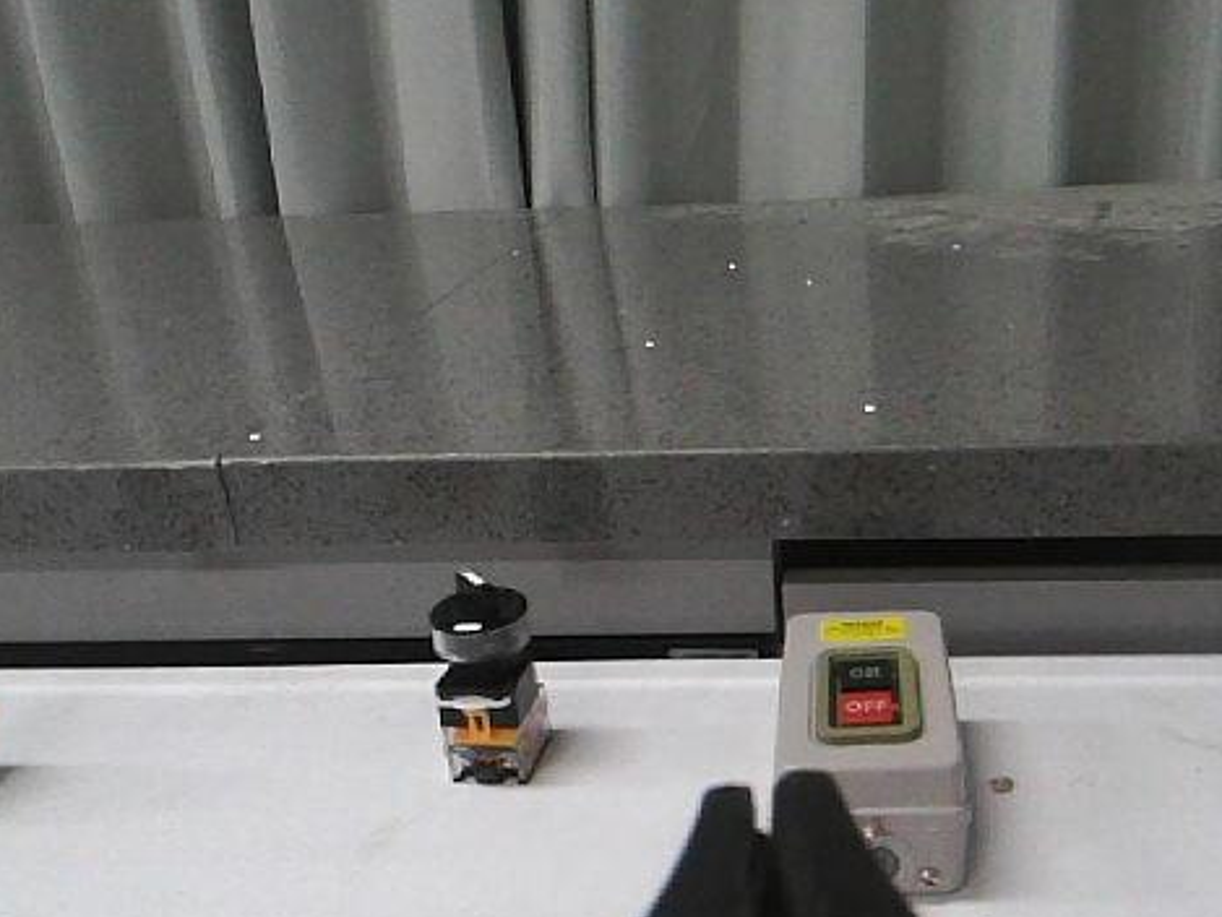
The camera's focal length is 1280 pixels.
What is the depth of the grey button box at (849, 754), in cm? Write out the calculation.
True size ≈ 5.7 cm
Edges: (775, 754), (965, 754)
Apparent size = 965 - 775 = 190 px
Depth = focal length × true size / apparent size = 1280 × 5.7 / 190 = 38.4 cm
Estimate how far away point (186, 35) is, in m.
1.06
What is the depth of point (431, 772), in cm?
47.5
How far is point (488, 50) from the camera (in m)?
1.04
